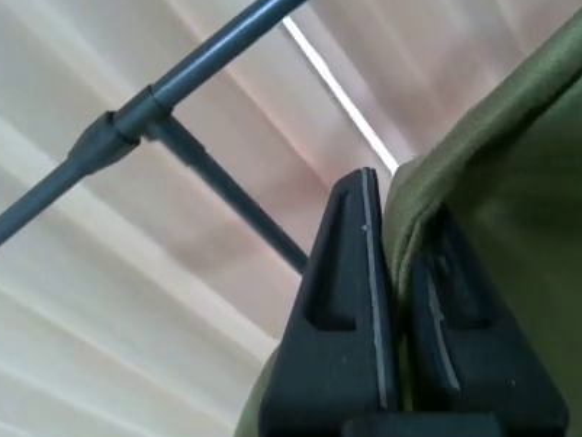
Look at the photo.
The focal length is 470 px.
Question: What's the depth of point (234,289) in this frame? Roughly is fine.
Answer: Around 83 centimeters

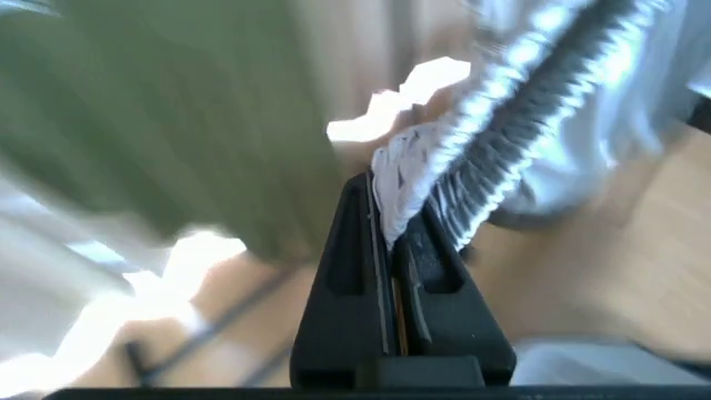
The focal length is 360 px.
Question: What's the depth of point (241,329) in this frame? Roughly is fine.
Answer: Around 82 centimeters

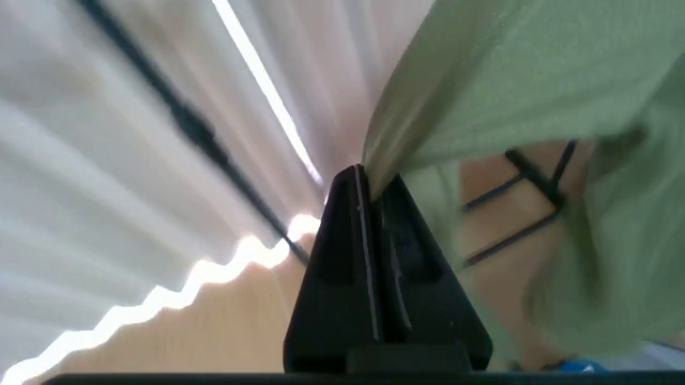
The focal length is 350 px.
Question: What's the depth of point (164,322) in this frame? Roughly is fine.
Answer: Around 115 centimeters

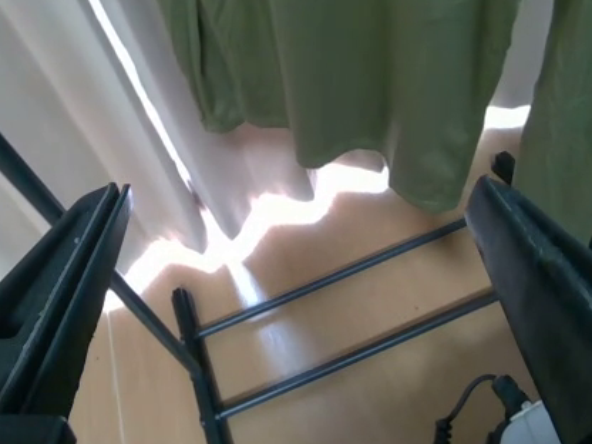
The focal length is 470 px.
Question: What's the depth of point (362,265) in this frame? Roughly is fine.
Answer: Around 91 centimeters

